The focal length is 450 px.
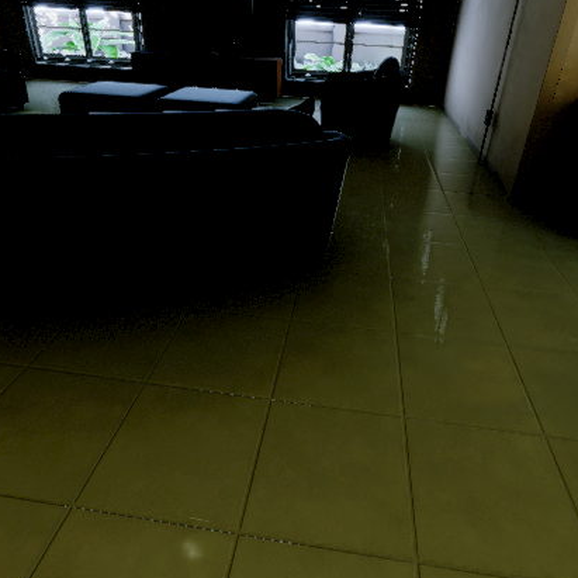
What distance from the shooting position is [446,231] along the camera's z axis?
305cm

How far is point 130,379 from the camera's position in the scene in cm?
183

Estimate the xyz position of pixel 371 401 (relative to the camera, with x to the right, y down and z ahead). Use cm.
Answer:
(32, 42, 177)

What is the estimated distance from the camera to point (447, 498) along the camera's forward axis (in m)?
1.45

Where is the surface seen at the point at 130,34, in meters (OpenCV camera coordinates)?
(-4.02, -6.51, 11.03)

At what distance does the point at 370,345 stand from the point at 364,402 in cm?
34

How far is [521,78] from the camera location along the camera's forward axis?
3.52 meters

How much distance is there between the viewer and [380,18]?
6275 millimetres

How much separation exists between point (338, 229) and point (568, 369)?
61.8 inches

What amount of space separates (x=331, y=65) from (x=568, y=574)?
9.13 metres

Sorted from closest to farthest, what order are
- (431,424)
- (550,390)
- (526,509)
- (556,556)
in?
(556,556) → (526,509) → (431,424) → (550,390)

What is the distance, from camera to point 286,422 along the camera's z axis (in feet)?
5.49

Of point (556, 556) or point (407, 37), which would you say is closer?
point (556, 556)

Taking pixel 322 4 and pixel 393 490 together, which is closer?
pixel 393 490

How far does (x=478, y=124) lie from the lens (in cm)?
464

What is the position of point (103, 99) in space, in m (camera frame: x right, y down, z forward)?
(-1.99, -2.06, 4.74)

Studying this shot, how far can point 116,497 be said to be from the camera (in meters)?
1.43

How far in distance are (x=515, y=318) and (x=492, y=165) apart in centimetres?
239

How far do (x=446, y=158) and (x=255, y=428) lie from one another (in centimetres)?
384

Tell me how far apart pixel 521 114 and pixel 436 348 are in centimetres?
251

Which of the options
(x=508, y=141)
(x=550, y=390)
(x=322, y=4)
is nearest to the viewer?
(x=550, y=390)

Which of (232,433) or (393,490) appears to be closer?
(393,490)

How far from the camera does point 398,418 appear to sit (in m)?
1.70
